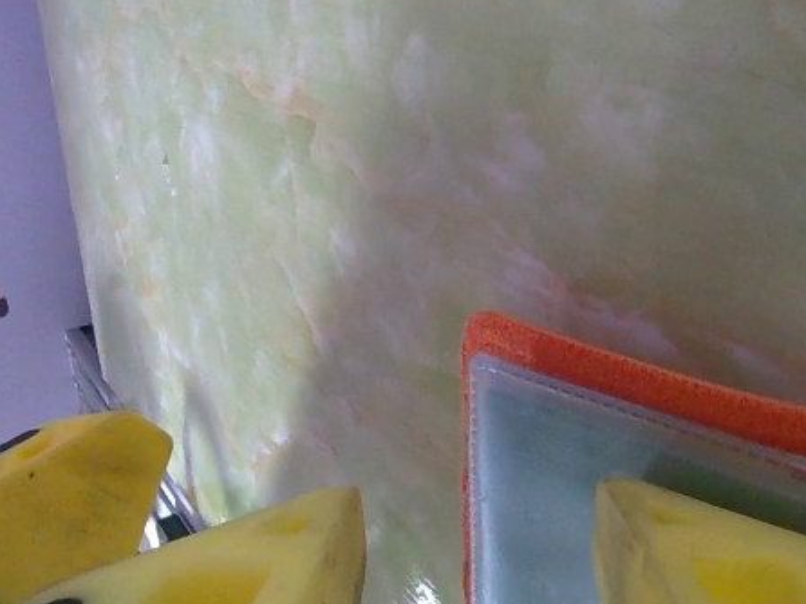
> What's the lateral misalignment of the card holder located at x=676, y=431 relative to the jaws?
0.025 m right
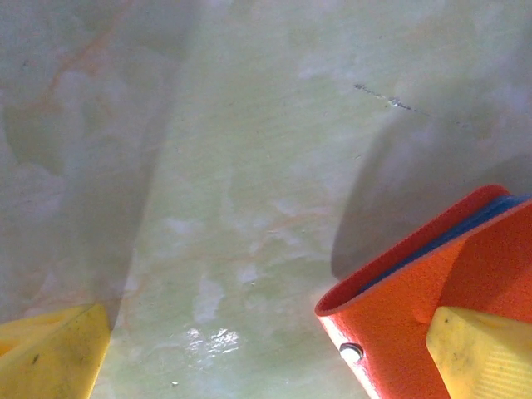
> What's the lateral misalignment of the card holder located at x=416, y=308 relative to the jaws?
0.040 m right
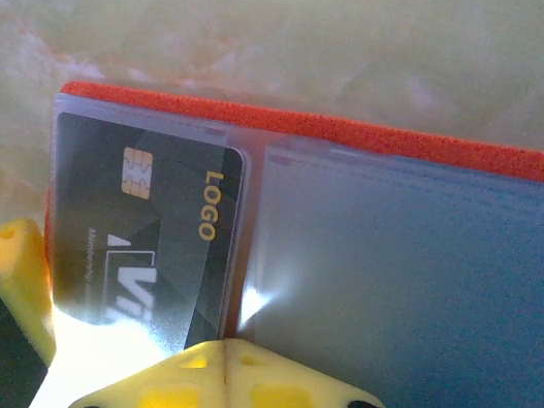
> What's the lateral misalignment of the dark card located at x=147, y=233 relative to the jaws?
0.019 m left
